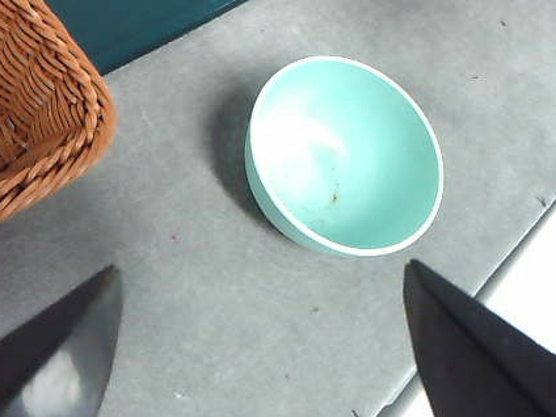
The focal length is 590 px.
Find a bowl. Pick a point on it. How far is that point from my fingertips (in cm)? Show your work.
Where the fingertips would meet: at (270, 280), depth ≈ 12.3 cm
Bowl: at (346, 156), depth ≈ 40.1 cm
Ahead = object depth - fingertip depth = 40.1 - 12.3 = 27.8 cm
Right of the fingertips ≈ 5.4 cm
Down from the fingertips ≈ -1.6 cm
Total distance = √(ahead² + right² + down²) = √(27.8² + 5.4² + (-1.6)²) = 28.4 cm
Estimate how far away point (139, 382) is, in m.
0.298
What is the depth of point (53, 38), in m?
0.288
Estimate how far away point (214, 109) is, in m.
0.378
